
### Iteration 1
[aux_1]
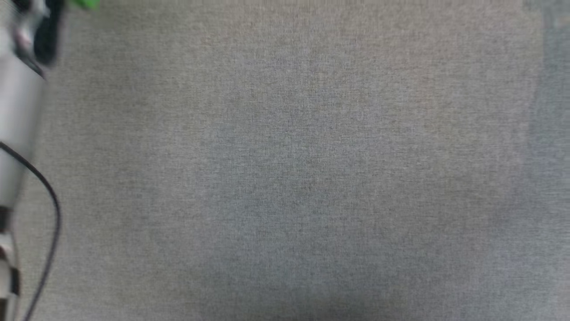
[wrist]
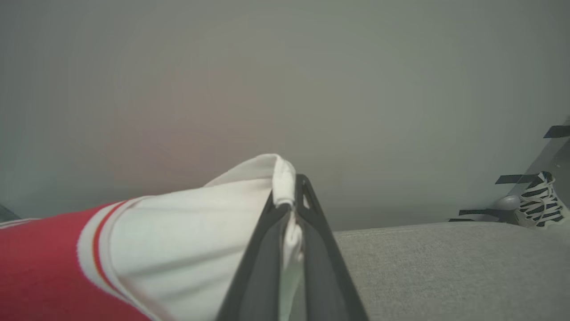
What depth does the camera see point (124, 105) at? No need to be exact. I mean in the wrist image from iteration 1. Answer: Close to 11 inches.
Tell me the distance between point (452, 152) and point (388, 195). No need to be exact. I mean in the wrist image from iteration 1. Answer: 5 inches

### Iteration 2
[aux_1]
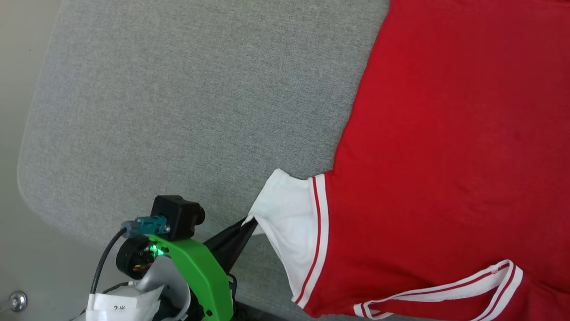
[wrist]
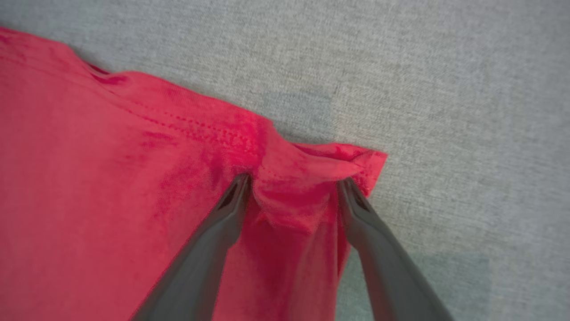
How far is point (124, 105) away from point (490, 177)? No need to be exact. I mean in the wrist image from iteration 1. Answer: Looks like 22 inches.
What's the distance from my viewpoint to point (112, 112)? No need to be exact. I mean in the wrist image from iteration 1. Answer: I'd estimate 11 inches.
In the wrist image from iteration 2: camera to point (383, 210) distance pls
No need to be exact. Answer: Its depth is about 4 inches.
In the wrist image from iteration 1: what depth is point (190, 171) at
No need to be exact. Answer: Somewhere near 14 inches.
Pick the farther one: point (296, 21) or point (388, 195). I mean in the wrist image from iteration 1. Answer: Looks like point (388, 195).
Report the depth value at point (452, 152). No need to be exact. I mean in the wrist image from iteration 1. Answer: It's about 12 inches away.
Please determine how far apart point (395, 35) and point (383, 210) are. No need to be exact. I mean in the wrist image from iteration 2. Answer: About 3 inches, straight-line.
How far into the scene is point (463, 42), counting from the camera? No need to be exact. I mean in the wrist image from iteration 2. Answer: Approximately 4 inches.
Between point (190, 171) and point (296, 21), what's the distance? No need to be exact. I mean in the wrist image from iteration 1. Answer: 10 inches
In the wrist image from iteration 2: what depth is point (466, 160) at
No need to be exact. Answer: That's 4 inches.
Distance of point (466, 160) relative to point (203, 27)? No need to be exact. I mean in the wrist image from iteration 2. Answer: Estimated: 6 inches.
